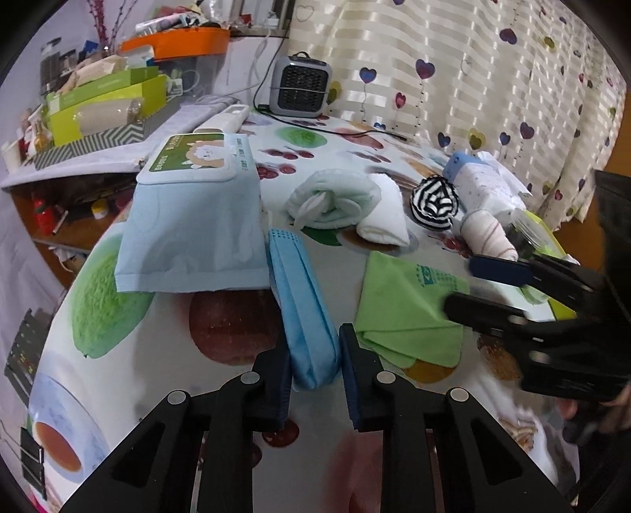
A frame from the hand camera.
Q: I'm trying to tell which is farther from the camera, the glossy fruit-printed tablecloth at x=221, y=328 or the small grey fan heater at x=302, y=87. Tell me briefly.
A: Farther: the small grey fan heater
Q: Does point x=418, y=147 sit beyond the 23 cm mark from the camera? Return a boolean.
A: true
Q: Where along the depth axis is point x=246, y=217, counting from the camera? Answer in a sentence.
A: The camera is 12.6 cm from point x=246, y=217.
